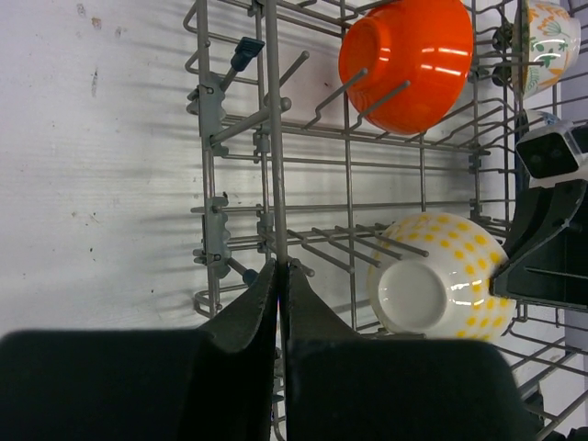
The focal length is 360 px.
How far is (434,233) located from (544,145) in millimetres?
143

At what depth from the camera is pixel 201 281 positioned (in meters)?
0.285

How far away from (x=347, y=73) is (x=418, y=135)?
13.9 cm

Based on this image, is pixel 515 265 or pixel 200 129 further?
pixel 515 265

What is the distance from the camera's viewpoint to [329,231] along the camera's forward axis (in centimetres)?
34.4

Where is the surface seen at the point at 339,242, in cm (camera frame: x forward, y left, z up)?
(33.9, -3.7, -1.8)

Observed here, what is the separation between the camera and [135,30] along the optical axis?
254 mm

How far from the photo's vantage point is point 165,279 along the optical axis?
0.884ft

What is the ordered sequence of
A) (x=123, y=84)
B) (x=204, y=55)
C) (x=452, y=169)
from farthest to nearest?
(x=452, y=169)
(x=123, y=84)
(x=204, y=55)

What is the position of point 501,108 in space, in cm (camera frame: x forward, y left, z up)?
(45.5, -25.8, 14.7)

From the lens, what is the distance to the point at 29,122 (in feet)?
0.729

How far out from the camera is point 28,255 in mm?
223

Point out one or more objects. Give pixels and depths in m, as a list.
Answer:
- orange bowl (409,60): 0.243 m

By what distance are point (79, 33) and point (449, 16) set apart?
0.816 feet

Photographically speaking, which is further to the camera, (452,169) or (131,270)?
(452,169)

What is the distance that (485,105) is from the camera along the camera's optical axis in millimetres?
461

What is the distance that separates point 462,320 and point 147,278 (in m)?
0.232

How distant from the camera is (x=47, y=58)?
22.6cm
